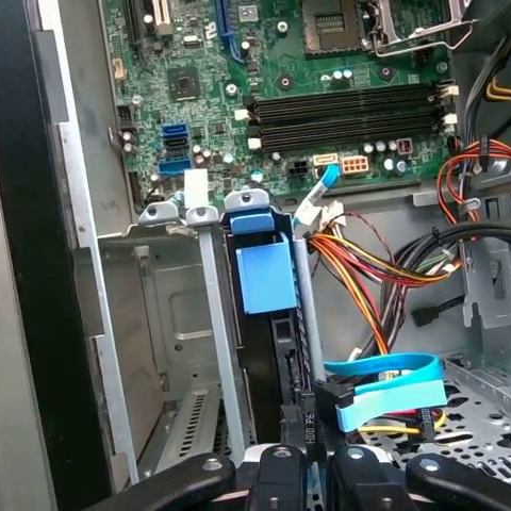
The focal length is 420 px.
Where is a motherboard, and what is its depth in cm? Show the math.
Location: (258, 93)
Opposite edges: (117, 103), (442, 103)
Span in pixels = 442 − 117 = 325 px
Actual span ≈ 23.2 cm
Depth = focal length × actual span / span in pixels = 420 × 23.2 / 325 = 30.0 cm
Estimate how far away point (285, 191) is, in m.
0.304
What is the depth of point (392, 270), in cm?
26.2
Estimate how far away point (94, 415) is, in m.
0.146
